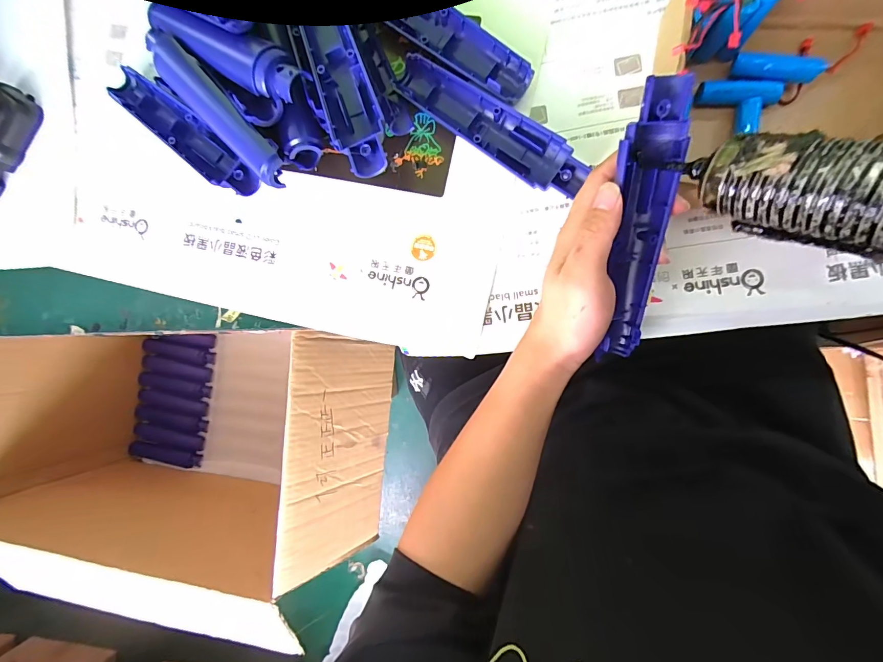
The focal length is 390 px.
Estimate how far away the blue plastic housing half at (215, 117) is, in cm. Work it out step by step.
Edges: (146, 37), (283, 185)
True size: about 15.9 cm
Apparent size = sqrt((283 - 146)^2 + (185 - 37)^2) = 202 px
Depth = focal length * true size / apparent size = 390 * 15.9 / 202 = 30.7 cm
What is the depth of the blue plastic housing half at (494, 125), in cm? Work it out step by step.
Edges: (405, 65), (582, 184)
True size: about 16.7 cm
Apparent size = sqrt((582 - 405)^2 + (184 - 65)^2) = 213 px
Depth = focal length * true size / apparent size = 390 * 16.7 / 213 = 30.6 cm
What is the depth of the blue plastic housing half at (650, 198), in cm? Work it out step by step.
Edges: (671, 75), (601, 357)
True size: about 18.1 cm
Apparent size = sqrt((671 - 601)^2 + (357 - 75)^2) = 291 px
Depth = focal length * true size / apparent size = 390 * 18.1 / 291 = 24.3 cm
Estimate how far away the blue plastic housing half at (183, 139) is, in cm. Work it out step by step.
Edges: (121, 67), (259, 187)
True size: about 16.1 cm
Apparent size = sqrt((259 - 121)^2 + (187 - 67)^2) = 183 px
Depth = focal length * true size / apparent size = 390 * 16.1 / 183 = 34.3 cm
